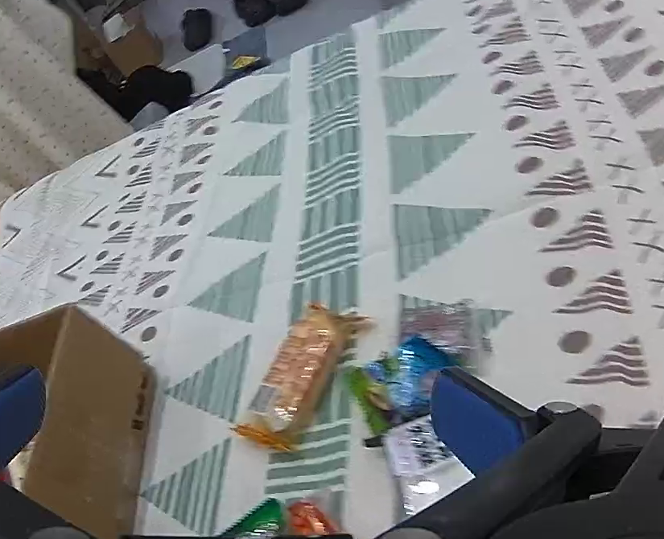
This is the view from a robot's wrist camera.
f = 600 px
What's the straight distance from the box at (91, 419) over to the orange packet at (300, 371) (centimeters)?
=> 13.9 cm
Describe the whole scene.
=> A white cloth printed with green and brownish triangles, stripes and dots covers most of the view, with a handful of shiny wrapped packets lying on it. An open cardboard box sits at the left, and dark gripper parts with blue pads reach in from the bottom corners. In the background are a pale dotted curtain, a grey floor and some dark items.
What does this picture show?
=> Several small wrapped packets lie on a patterned cloth next to an open cardboard box, with parts of a gripper at the bottom edge.
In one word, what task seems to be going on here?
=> Packing
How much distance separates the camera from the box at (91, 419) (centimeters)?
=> 35.8 cm
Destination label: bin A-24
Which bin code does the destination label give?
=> A-24
